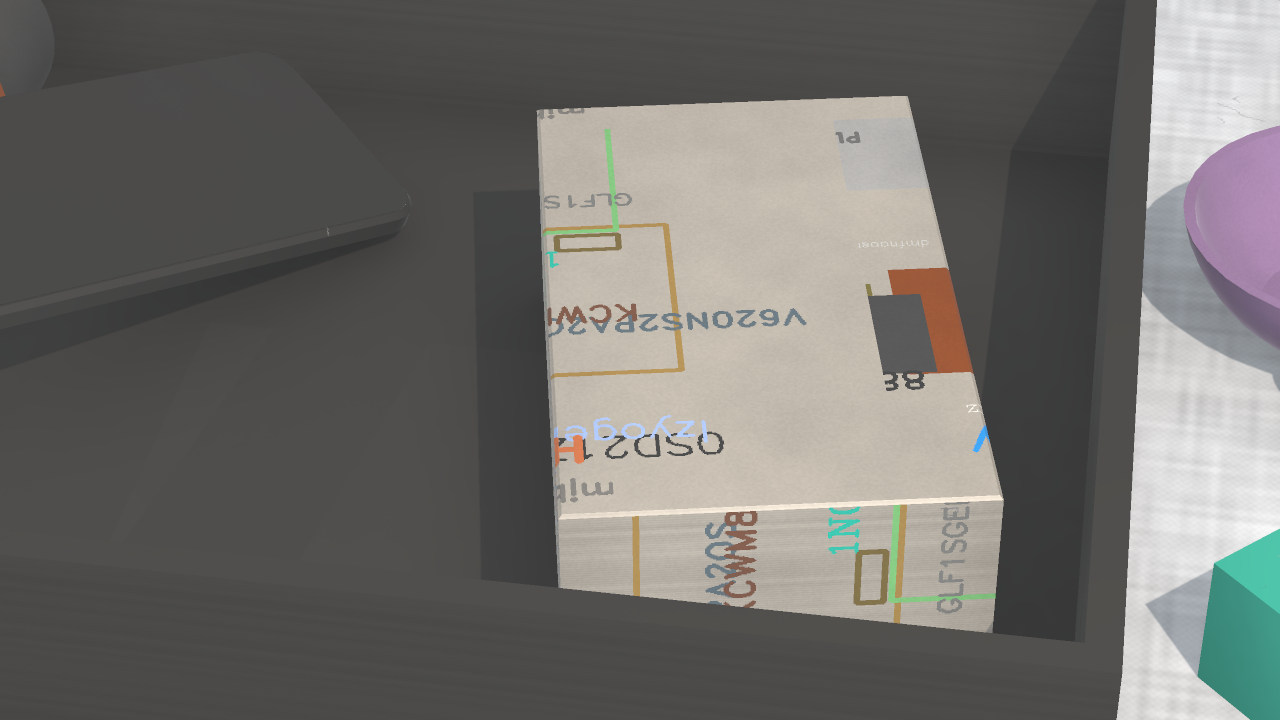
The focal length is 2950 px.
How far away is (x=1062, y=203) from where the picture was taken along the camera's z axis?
836mm

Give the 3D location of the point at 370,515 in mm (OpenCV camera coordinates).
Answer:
(-67, 38, 731)

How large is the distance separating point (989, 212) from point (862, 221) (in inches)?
4.55

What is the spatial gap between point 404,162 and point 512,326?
8.6cm

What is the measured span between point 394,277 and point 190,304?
0.183ft

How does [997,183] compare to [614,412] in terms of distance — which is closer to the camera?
[614,412]

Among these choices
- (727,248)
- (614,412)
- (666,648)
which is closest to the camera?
(666,648)

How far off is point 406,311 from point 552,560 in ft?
0.361

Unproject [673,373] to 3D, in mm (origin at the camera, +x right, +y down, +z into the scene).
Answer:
(8, 3, 679)

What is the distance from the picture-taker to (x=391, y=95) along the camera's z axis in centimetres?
88.2

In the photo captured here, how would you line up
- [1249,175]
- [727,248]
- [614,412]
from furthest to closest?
[1249,175], [727,248], [614,412]

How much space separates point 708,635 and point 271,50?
1.131 ft

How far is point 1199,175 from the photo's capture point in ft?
2.603

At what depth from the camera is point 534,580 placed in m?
0.712

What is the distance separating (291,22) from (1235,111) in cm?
28.1

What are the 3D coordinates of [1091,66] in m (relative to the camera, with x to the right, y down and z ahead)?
(0.128, -0.083, 0.837)

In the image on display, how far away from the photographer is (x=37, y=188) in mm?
764

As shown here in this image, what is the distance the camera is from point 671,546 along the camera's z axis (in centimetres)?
64.6

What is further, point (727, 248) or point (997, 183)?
point (997, 183)

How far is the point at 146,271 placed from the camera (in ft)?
2.479

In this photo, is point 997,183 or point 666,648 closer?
point 666,648

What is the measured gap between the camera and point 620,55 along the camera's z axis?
0.860 m

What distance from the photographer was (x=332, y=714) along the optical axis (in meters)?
0.625
